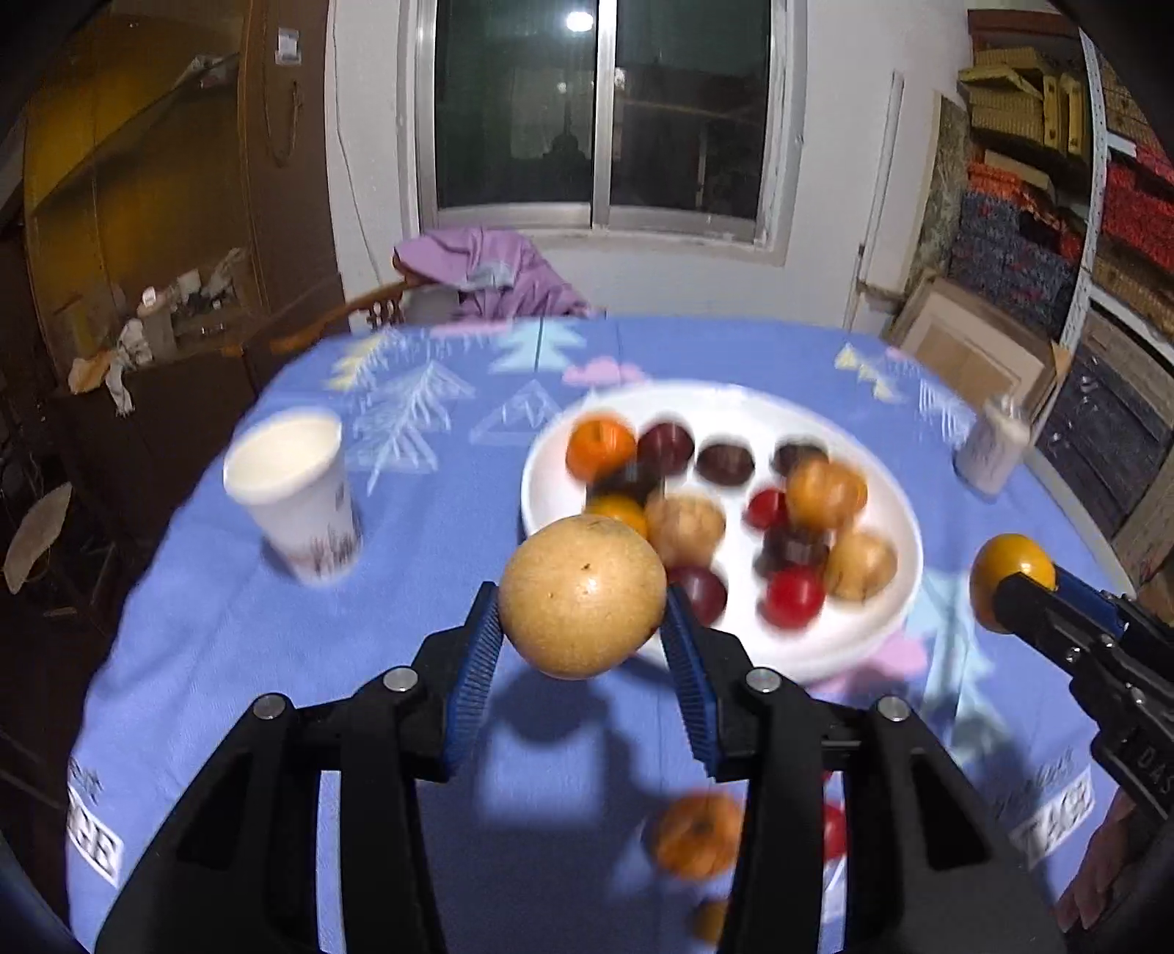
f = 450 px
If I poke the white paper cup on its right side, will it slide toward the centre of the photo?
no
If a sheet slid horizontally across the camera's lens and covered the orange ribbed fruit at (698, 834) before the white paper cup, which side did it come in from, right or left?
right
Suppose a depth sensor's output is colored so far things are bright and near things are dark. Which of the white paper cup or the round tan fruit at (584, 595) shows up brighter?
the white paper cup
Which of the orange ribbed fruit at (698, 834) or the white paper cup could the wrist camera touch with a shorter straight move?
the orange ribbed fruit
